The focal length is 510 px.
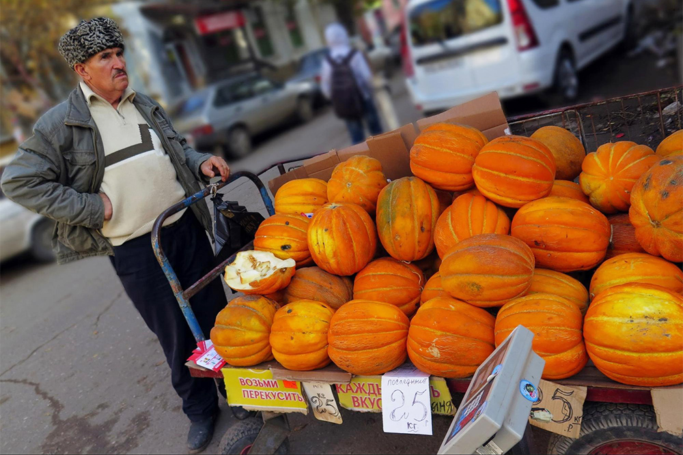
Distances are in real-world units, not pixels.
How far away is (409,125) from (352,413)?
1.87 m

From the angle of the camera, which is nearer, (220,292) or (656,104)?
(656,104)

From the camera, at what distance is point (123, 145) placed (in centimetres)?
291

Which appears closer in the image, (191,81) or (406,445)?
(406,445)

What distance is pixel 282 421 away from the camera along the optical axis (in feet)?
8.91

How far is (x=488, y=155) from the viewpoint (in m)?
2.42

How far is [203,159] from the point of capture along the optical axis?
323 cm

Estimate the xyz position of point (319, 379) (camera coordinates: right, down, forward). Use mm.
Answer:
(-95, 672, 2268)

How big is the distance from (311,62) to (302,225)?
15273mm

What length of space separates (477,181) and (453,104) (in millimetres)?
5816

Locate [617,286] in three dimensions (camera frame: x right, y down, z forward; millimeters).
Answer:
(1021, 220, 1905)

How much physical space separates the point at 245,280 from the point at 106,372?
2710 millimetres

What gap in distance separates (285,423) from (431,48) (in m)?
6.62

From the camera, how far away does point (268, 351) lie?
2.49m

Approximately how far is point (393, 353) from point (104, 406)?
298cm

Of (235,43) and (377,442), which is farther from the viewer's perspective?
(235,43)

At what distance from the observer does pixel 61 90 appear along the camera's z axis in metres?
19.0

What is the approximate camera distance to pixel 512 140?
244 cm

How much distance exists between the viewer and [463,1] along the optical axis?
7.21 meters

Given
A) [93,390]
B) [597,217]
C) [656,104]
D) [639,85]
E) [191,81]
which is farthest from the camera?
[191,81]

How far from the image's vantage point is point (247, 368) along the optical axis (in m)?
2.51

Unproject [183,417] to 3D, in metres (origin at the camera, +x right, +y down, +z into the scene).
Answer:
(-1.15, 1.39, 3.75)

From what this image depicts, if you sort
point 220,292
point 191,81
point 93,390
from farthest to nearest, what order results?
point 191,81 > point 93,390 > point 220,292
